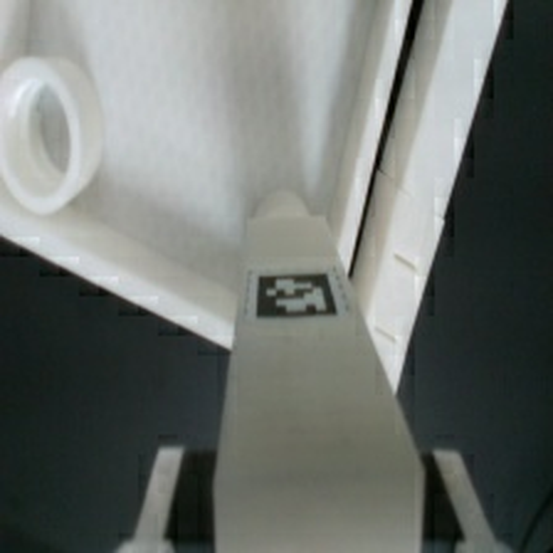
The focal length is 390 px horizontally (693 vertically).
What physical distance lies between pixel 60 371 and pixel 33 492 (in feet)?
0.14

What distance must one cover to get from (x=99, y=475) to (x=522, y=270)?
0.23m

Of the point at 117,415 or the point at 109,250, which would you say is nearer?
the point at 109,250

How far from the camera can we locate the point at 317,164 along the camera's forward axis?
0.18 m

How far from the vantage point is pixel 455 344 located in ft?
0.67

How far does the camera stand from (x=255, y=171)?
0.595 feet

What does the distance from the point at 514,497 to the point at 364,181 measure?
0.15m

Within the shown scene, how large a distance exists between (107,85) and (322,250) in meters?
0.11

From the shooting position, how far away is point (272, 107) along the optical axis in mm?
177

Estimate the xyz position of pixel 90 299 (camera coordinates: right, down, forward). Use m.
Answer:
(-0.091, 0.007, 0.186)

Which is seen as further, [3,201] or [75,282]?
[75,282]

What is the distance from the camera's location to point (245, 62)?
0.17 metres

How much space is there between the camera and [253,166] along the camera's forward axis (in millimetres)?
181

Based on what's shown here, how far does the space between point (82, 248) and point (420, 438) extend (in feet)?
0.57

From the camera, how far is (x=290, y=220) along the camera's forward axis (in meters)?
0.15

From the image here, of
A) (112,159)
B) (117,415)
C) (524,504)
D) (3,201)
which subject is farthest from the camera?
(524,504)

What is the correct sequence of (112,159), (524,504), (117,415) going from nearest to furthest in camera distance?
(112,159) < (117,415) < (524,504)

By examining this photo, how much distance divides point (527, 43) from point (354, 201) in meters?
0.10

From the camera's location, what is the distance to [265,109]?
177mm

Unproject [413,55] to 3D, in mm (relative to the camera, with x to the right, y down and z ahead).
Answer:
(55, -51, 163)

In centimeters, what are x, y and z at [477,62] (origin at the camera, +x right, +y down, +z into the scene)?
(7.8, -4.7, 15.5)

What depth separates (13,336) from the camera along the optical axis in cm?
18.7

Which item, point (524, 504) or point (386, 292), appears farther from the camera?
point (524, 504)
